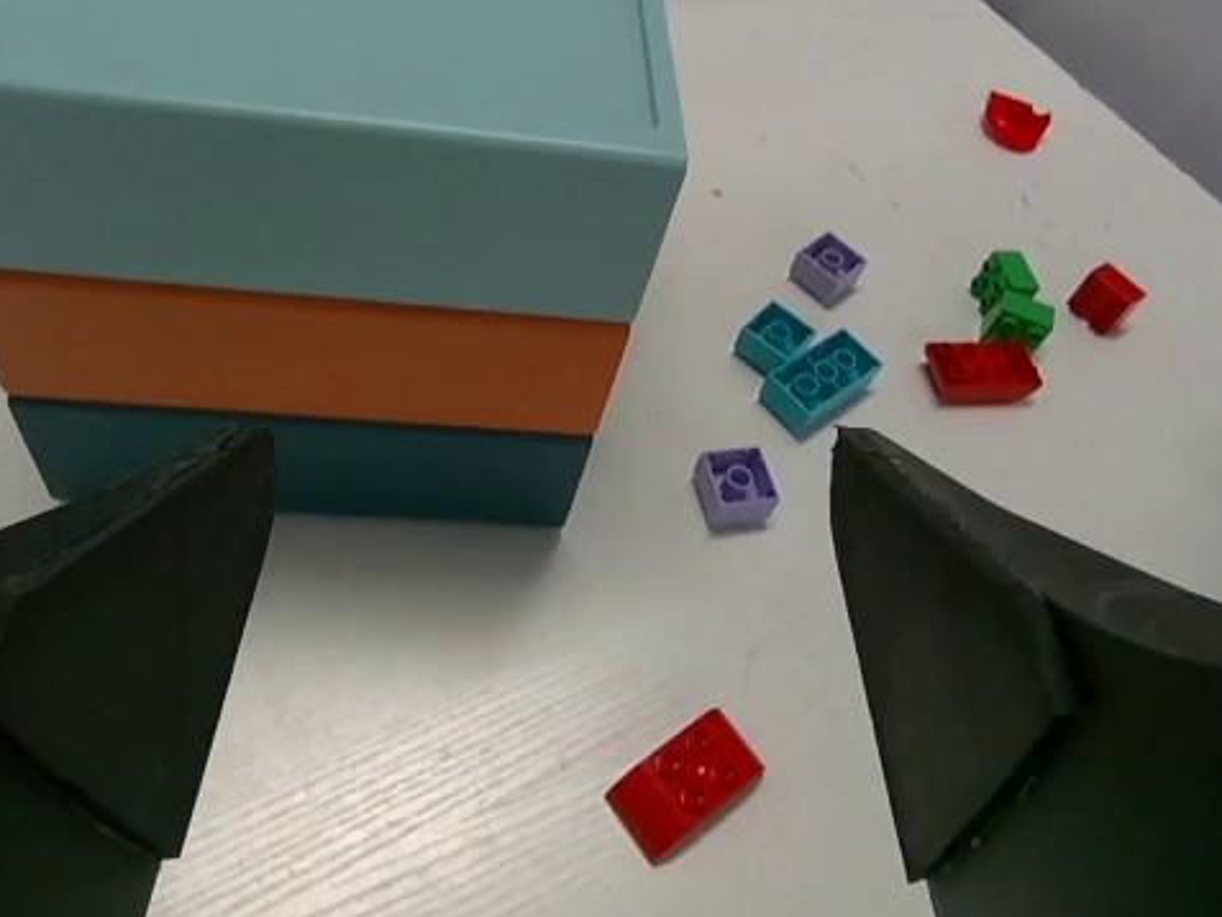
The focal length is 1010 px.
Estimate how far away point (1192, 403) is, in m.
0.61
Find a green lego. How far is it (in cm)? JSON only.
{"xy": [1020, 318], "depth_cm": 59.2}
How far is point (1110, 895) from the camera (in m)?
0.07
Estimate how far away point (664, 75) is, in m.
0.33
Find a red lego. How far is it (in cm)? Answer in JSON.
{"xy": [708, 767], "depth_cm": 40.6}
